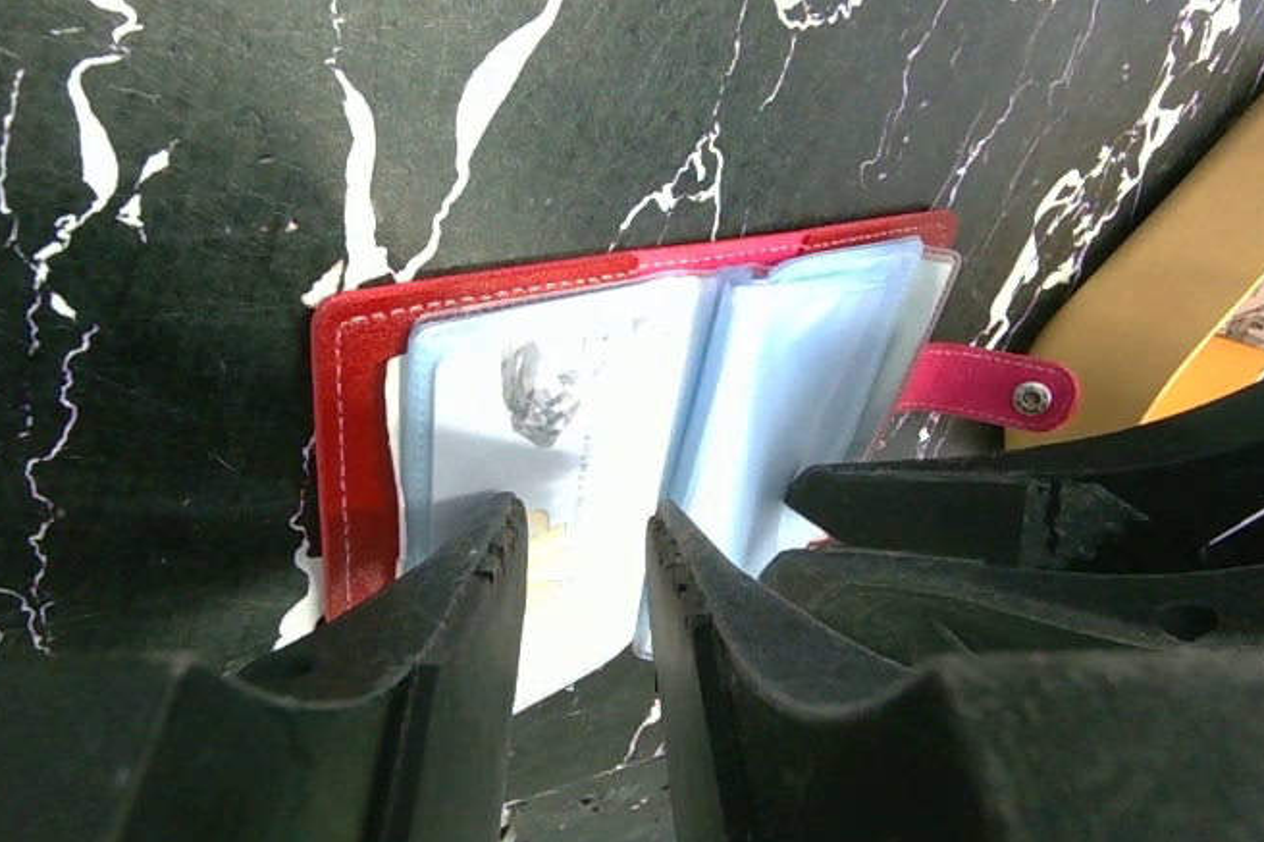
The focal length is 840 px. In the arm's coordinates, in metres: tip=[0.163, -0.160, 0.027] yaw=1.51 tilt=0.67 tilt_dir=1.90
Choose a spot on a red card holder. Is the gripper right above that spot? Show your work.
Red card holder: pixel (367, 316)
Going straight down, the gripper lands at: (554, 480)
Offset right in the image ≈ -0.028 m
Offset up in the image ≈ 0.041 m
Image right, in the arm's axes = (cos(yaw), sin(yaw)) = (cos(1.51), sin(1.51)) = (0.061, 0.998)
Image up, in the arm's axes = (-sin(yaw), cos(yaw)) = (-0.998, 0.061)
Move = offset right × image right + offset up × image up = -0.028 × (0.061, 0.998) + 0.041 × (-0.998, 0.061) = (-0.043, -0.025) m
Goal = tip + move = (0.163, -0.160) + (-0.043, -0.025) = (0.120, -0.185) m
Length of the move = √((-0.043)² + (-0.025)²) = 0.050 m
Lined up (within 0.02 m)? 0.050 ≥ 0.02, so no
